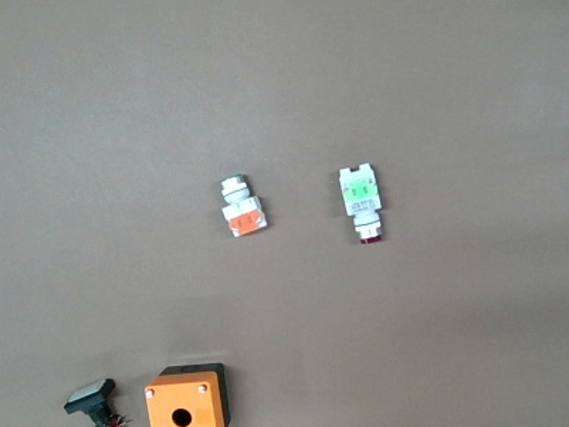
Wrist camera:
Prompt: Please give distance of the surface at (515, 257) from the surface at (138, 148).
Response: 43.8cm

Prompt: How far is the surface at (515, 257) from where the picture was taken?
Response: 59.3cm

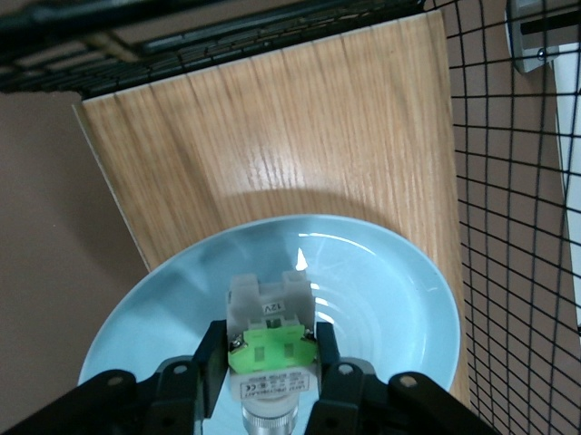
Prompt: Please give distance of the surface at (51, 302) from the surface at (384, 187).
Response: 29.9cm

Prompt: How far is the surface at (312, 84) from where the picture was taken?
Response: 14.5cm

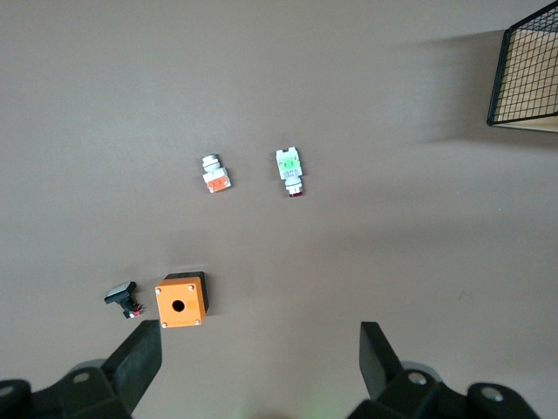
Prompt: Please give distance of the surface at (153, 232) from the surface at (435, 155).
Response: 53.0cm

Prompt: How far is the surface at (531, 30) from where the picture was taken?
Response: 53.8cm

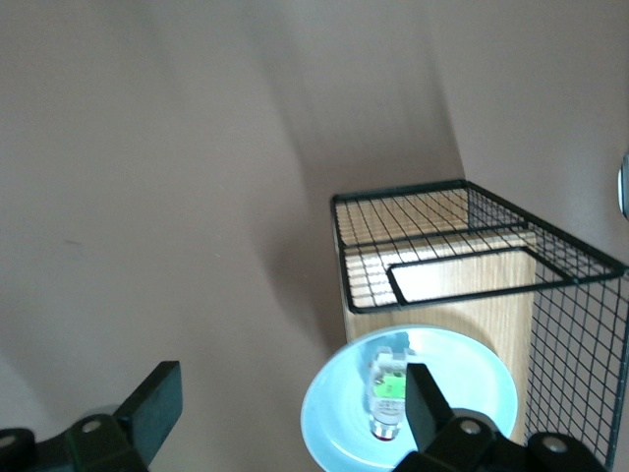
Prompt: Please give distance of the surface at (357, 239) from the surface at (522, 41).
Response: 27.8cm

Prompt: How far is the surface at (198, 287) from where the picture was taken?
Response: 48.0cm

